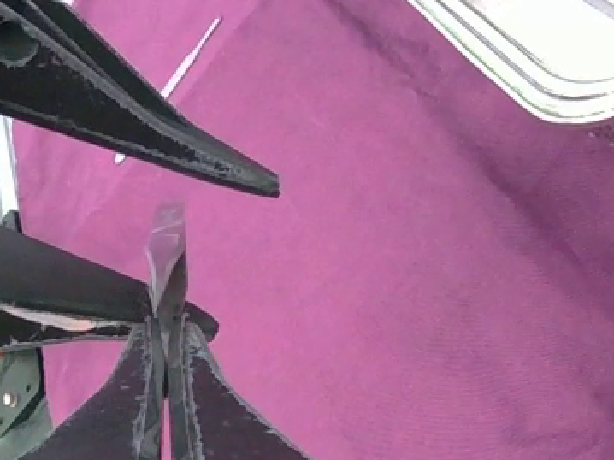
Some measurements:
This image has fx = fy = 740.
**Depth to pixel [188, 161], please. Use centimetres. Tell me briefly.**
In camera coordinates, pixel [188, 161] has a depth of 16.6 centimetres.

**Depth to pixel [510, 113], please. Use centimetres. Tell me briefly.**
In camera coordinates, pixel [510, 113] has a depth of 30.4 centimetres.

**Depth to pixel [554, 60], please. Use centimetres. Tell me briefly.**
In camera coordinates, pixel [554, 60] has a depth of 29.4 centimetres.

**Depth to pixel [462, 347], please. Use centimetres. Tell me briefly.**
In camera coordinates, pixel [462, 347] has a depth of 28.4 centimetres.

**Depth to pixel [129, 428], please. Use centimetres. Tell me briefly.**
In camera coordinates, pixel [129, 428] has a depth of 8.8 centimetres.

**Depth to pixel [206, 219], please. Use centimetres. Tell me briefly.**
In camera coordinates, pixel [206, 219] has a depth of 41.9 centimetres.

